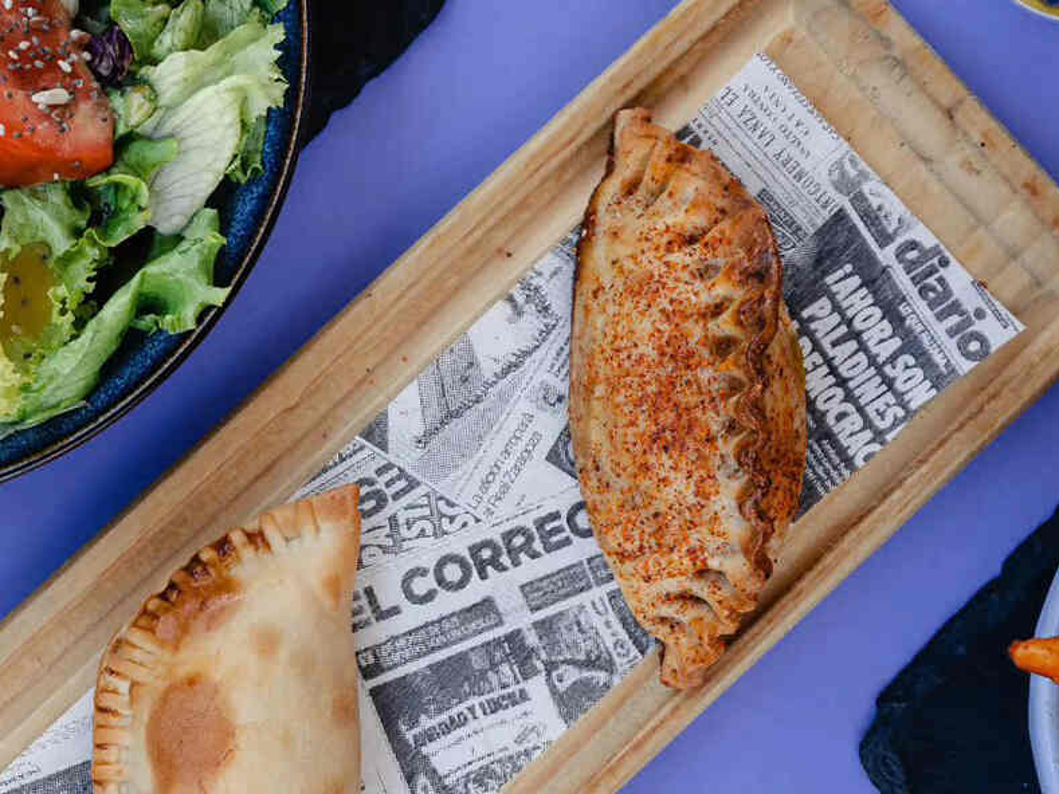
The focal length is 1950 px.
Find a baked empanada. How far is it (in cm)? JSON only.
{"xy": [681, 392], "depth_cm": 52.9}
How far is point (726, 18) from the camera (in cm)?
56.6
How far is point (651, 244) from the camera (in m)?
0.531
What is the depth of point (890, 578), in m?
0.609
